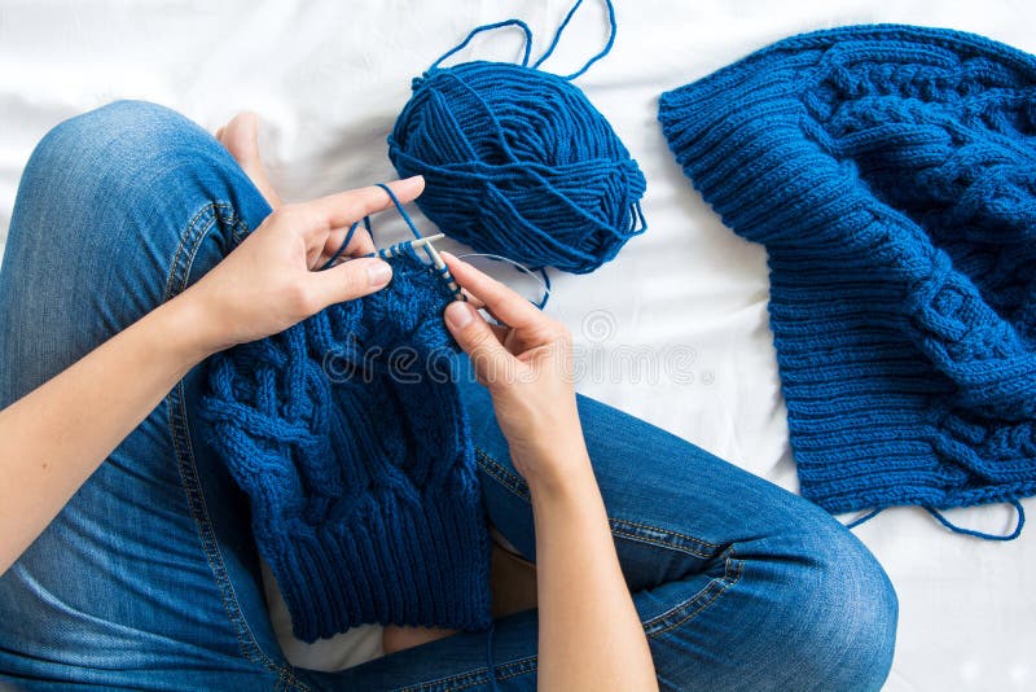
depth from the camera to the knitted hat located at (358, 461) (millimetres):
646
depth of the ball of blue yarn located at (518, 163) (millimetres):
661
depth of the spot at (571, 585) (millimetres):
564
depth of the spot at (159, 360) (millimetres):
547
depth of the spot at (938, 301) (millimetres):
723
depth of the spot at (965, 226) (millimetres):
739
